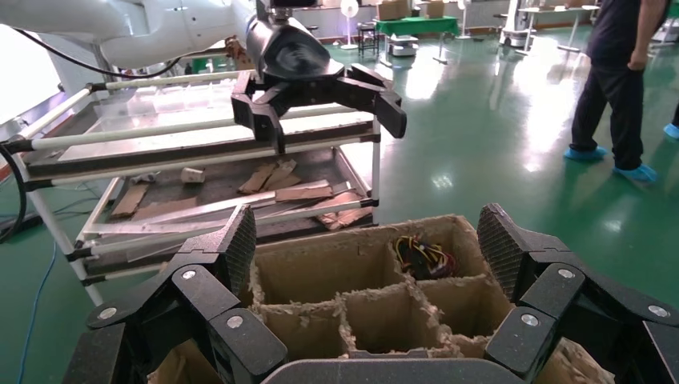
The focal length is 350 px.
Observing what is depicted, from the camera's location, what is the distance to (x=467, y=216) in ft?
6.841

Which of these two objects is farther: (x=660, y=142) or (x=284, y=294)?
(x=660, y=142)

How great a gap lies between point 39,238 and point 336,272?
2.338 metres

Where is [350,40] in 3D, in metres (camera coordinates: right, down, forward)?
(0.138, -2.854, 6.382)

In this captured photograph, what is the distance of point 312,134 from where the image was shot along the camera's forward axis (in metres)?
1.166

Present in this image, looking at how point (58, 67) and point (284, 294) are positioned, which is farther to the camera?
point (58, 67)

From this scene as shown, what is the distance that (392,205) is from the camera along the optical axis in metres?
2.195

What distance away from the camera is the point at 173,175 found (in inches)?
68.90

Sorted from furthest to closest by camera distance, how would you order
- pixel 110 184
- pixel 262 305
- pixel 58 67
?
pixel 58 67
pixel 110 184
pixel 262 305

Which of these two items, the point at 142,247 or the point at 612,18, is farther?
the point at 612,18

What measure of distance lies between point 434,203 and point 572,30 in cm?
598.4

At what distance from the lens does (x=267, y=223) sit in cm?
136.5

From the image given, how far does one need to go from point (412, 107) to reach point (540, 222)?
2029 millimetres

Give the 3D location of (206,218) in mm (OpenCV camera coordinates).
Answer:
(-554, 93, 1424)

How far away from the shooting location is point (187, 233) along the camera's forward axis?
129.7 centimetres

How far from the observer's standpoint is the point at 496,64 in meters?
5.104

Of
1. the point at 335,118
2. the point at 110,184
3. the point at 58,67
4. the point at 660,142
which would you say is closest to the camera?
the point at 335,118

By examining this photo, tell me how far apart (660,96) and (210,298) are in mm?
5041

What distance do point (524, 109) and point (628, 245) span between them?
7.036 feet

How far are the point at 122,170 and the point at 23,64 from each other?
174.4 cm

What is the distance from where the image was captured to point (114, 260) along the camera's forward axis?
48.67 inches

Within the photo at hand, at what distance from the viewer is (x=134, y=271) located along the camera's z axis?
1212 mm

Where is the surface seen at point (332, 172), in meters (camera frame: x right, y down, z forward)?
(-0.049, -0.116, 1.722)
